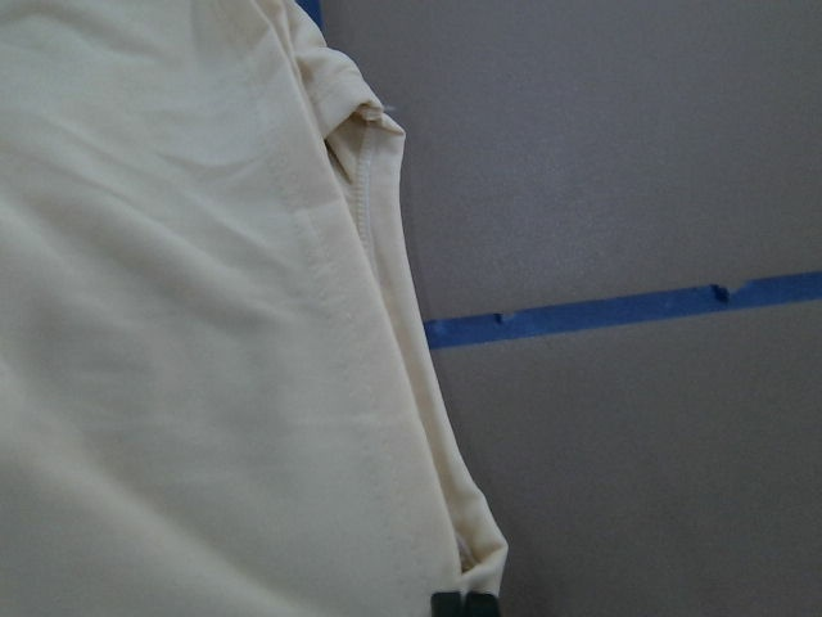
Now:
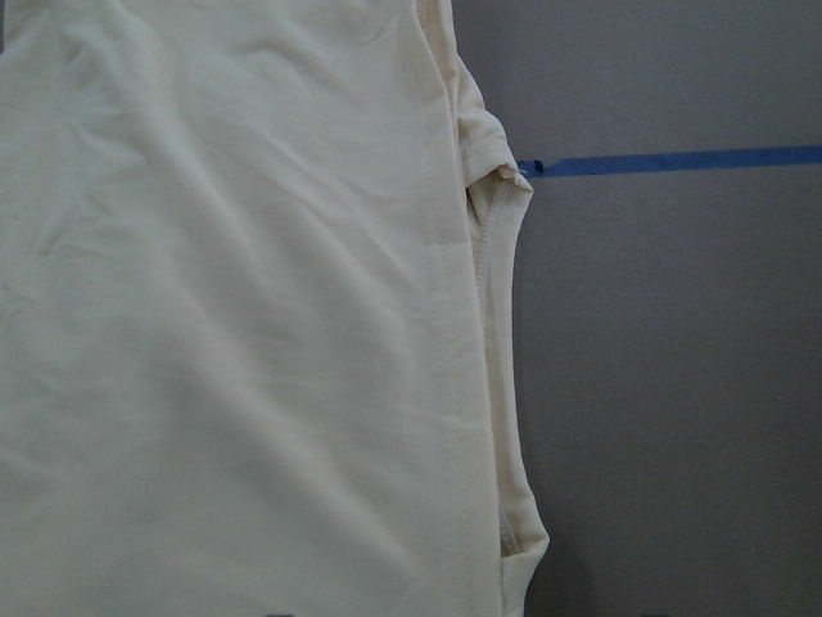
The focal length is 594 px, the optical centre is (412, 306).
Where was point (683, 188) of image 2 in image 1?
out of view
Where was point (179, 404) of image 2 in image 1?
out of view
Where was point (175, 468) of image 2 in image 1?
out of view
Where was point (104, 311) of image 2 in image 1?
out of view
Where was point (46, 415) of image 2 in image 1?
out of view
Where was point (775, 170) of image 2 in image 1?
out of view
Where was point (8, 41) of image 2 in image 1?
out of view
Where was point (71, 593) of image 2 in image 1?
out of view
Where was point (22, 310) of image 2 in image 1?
out of view
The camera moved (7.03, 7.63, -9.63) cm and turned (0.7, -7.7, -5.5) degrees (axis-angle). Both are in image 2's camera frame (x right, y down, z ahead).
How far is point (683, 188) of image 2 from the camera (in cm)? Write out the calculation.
Match in image 1: out of view, so can't triangulate
Depth ≈ 27.0 cm
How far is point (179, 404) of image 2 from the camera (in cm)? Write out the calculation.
Match in image 1: out of view, so can't triangulate
Depth ≈ 23.3 cm
